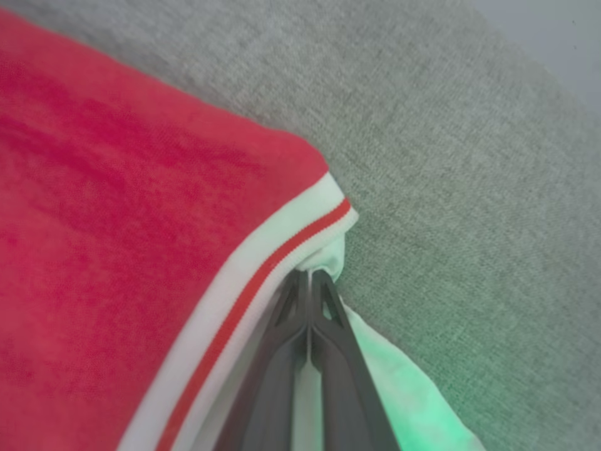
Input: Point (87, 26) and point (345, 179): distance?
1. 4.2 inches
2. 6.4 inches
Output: 1. 4.2 inches
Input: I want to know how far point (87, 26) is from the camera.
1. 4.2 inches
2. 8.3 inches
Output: 1. 4.2 inches
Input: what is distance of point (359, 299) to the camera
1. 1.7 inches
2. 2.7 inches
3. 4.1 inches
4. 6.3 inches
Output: 3. 4.1 inches
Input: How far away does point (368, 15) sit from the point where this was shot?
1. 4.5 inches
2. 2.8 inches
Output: 1. 4.5 inches
